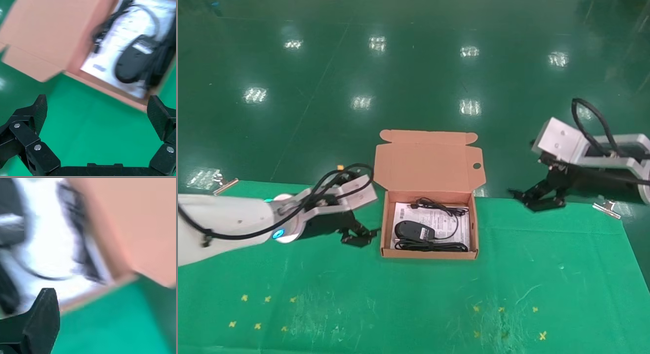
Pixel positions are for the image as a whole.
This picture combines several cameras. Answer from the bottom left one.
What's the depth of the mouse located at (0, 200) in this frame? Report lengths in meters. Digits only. 0.459
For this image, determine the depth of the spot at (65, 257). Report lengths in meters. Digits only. 0.487
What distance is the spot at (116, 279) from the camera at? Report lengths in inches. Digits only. 19.3
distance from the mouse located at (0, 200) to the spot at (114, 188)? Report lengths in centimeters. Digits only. 15.8
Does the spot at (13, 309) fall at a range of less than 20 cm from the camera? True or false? False.
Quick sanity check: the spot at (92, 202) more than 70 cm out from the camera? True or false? False.
